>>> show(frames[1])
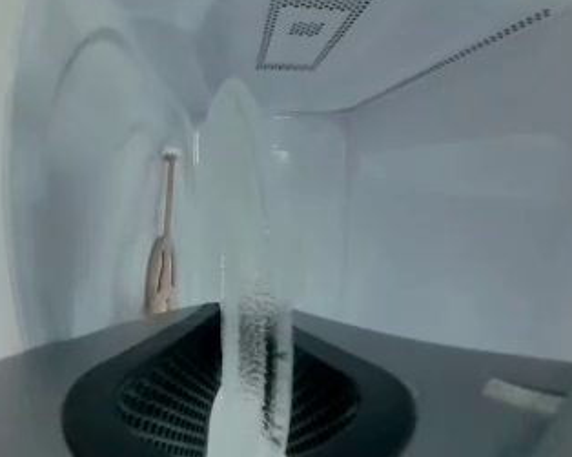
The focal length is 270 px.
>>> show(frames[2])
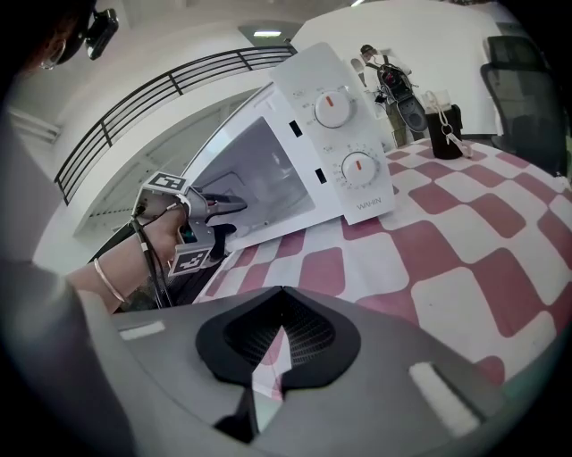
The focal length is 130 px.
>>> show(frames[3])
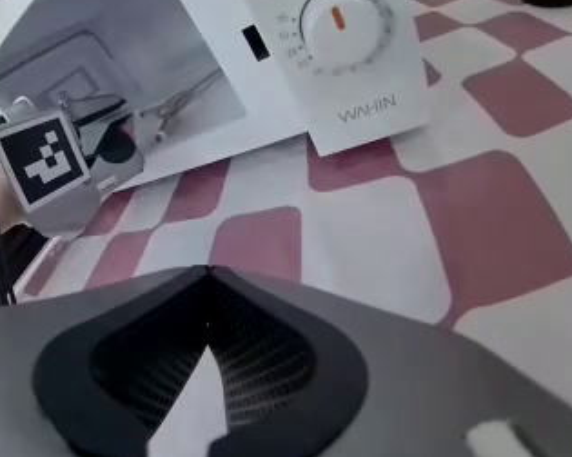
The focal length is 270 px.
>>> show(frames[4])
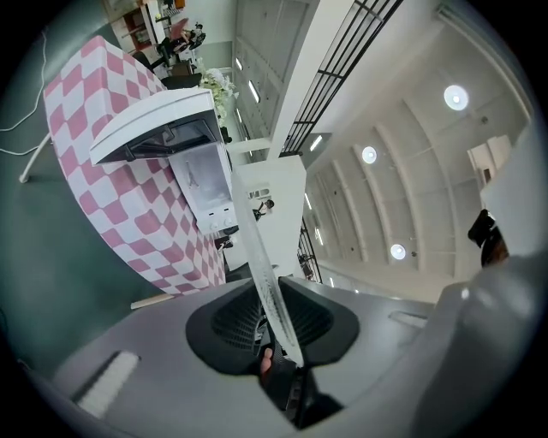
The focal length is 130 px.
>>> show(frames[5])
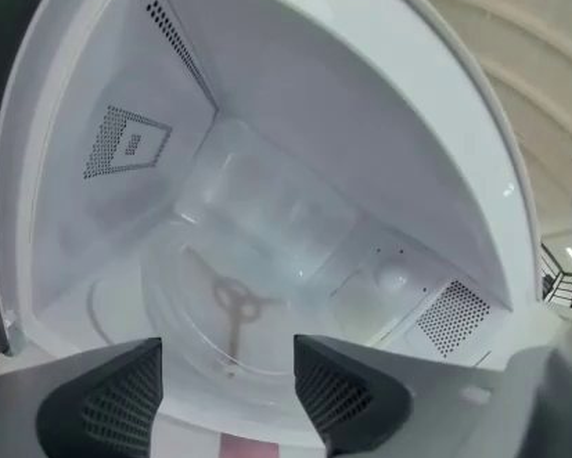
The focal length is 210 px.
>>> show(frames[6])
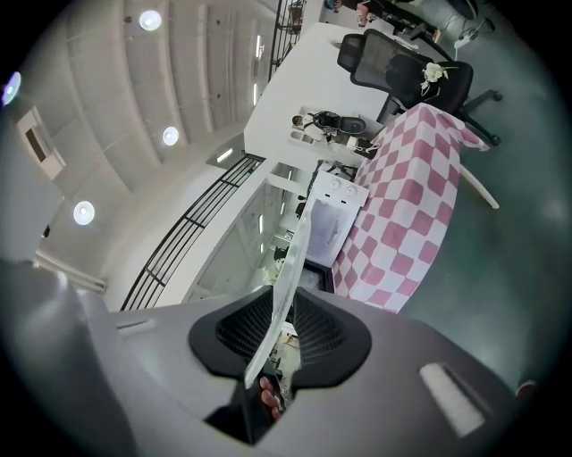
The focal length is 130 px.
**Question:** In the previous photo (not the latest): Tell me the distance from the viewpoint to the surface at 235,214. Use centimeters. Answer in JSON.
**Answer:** {"answer_cm": 31.9}

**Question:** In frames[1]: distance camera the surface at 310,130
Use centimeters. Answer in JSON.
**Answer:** {"answer_cm": 29.1}

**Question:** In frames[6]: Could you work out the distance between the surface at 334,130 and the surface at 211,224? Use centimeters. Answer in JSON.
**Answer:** {"answer_cm": 314.4}

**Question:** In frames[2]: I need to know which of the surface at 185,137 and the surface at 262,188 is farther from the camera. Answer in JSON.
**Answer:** {"answer": "surface at 185,137"}

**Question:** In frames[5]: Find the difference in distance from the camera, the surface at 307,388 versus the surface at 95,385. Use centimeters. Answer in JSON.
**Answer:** {"answer_cm": 4.4}

